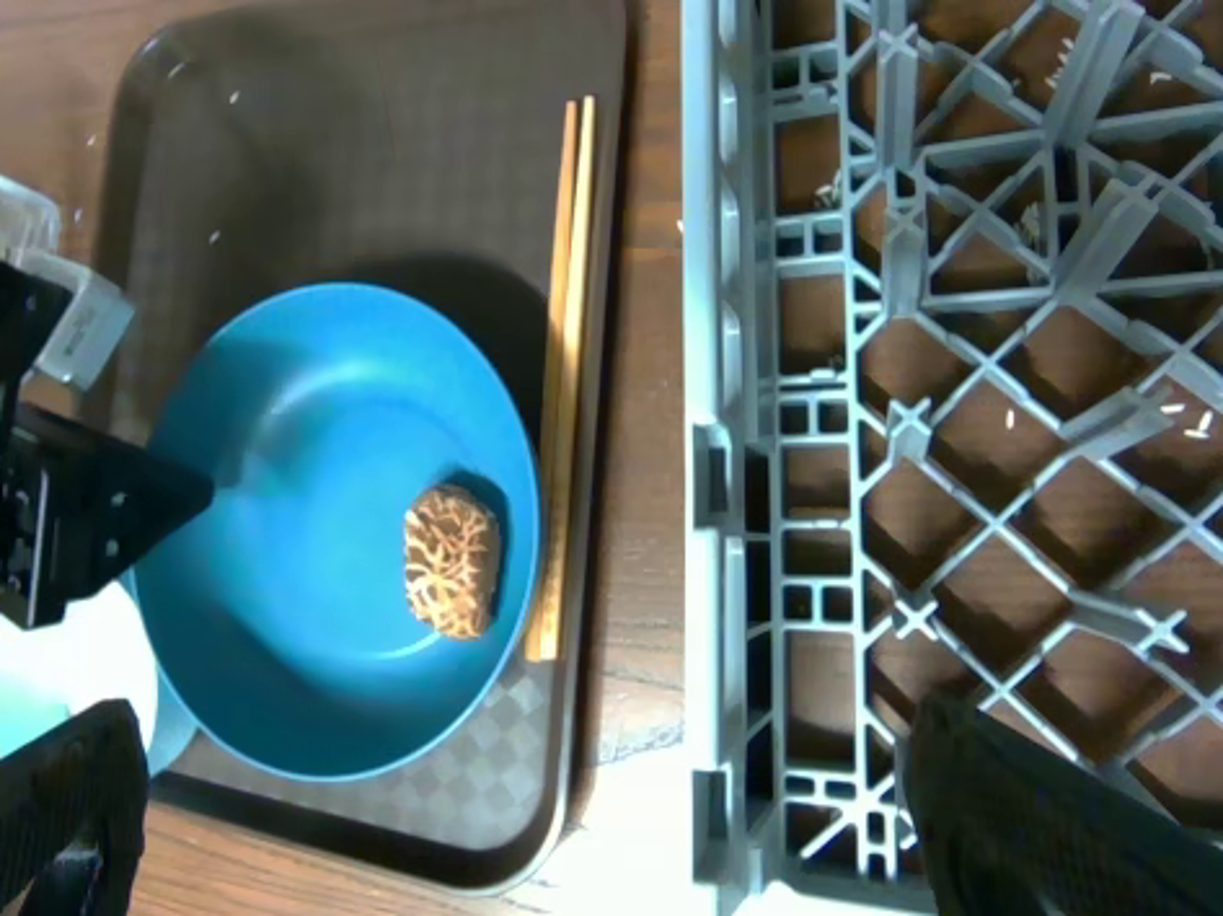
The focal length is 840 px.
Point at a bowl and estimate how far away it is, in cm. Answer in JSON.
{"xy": [342, 404], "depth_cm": 39.5}
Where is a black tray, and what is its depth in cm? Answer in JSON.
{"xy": [337, 130], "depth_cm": 42.1}
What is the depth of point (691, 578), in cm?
23.4
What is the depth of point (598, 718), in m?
0.341
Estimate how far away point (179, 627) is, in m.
0.379
